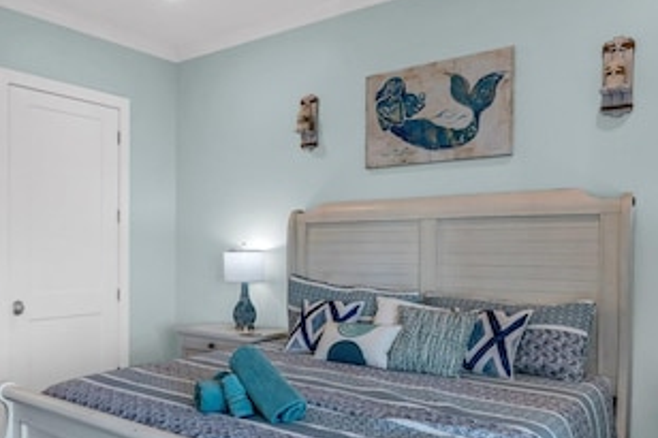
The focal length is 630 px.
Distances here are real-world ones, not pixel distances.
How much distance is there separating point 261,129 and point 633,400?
2.70 meters

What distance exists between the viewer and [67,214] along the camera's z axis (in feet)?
13.0

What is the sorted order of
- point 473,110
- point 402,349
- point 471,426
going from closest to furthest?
point 471,426 < point 402,349 < point 473,110

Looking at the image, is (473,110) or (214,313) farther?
(214,313)

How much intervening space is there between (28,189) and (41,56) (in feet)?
2.79

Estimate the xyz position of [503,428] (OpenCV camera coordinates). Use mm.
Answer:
(528, 656, 2011)

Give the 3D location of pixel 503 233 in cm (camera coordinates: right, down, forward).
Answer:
(87, 9, 339)

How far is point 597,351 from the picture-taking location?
10.3 feet

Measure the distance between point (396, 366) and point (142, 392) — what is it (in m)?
1.17

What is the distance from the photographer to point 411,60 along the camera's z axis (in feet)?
12.4

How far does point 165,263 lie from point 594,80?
10.1ft

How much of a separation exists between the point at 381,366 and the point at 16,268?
231cm

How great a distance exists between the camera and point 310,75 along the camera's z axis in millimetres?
4174

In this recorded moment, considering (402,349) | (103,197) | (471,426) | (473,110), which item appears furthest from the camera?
(103,197)

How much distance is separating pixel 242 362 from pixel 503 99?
2.16 m

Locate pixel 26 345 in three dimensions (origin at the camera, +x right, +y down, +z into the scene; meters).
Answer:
(-1.90, 0.79, 3.67)

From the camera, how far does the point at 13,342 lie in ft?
11.8

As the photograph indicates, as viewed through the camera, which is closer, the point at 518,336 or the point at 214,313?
the point at 518,336

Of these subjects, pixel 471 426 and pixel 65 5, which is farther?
pixel 65 5

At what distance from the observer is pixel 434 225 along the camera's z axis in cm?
359

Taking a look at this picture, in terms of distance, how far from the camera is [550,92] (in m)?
3.39

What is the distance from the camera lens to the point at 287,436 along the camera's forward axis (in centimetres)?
180

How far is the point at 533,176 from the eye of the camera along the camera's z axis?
11.2 ft
